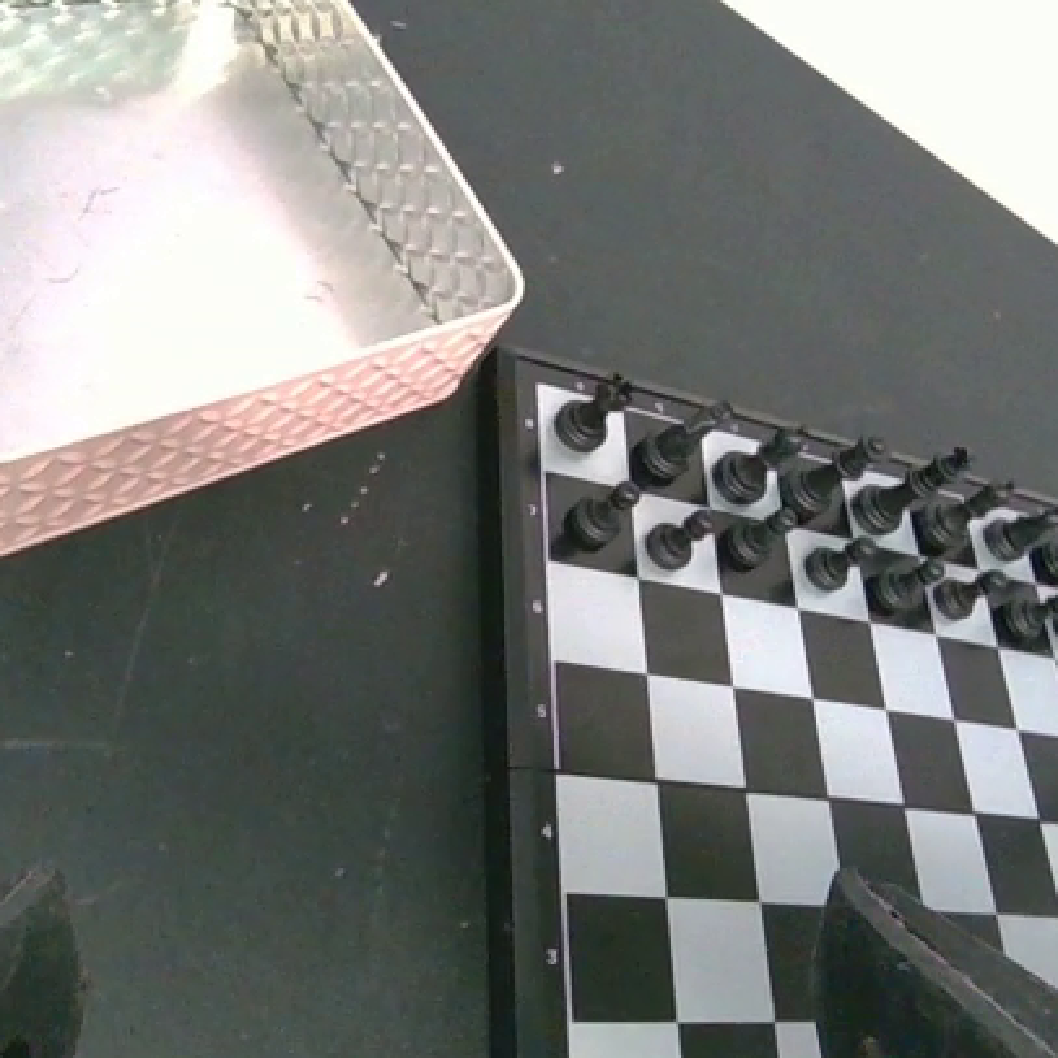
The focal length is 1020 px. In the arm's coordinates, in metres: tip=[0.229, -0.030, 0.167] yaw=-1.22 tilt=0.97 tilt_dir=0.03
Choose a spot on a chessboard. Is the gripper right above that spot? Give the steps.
Chessboard: at (773, 674)
Going straight down, the gripper lands at: (155, 1015)
Error right in the picture ~ 0.176 m
Error up in the picture ~ 0.105 m
Picture right, in the arm's axes = (cos(yaw), sin(yaw)) = (cos(-1.22), sin(-1.22)) = (0.344, -0.939)
Picture up, in the arm's axes = (-sin(yaw), cos(yaw)) = (0.939, 0.344)
Move = error right * picture right + error up * picture up = 0.176 * (0.344, -0.939) + 0.105 * (0.939, 0.344) = (0.159, -0.129) m
Target = tip + move = (0.229, -0.030) + (0.159, -0.129) = (0.388, -0.159) m
Distance to move = sqrt(0.159**2 + (-0.129)**2) = 0.205 m
Lined up (within 0.02 m)? 0.205 >= 0.02, so no
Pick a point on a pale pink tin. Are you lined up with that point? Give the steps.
Pale pink tin: at (126, 224)
Going straight down, the gripper lands at: (155, 1015)
Error right in the picture ~ -0.038 m
Error up in the picture ~ 0.224 m
Picture right, in the arm's axes = (cos(yaw), sin(yaw)) = (cos(-1.22), sin(-1.22)) = (0.344, -0.939)
Picture up, in the arm's axes = (-sin(yaw), cos(yaw)) = (0.939, 0.344)
Move = error right * picture right + error up * picture up = -0.038 * (0.344, -0.939) + 0.224 * (0.939, 0.344) = (0.197, 0.113) m
Target = tip + move = (0.229, -0.030) + (0.197, 0.113) = (0.426, 0.083) m
Distance to move = sqrt(0.197**2 + 0.113**2) = 0.227 m
Lined up (within 0.02 m)? 0.227 >= 0.02, so no
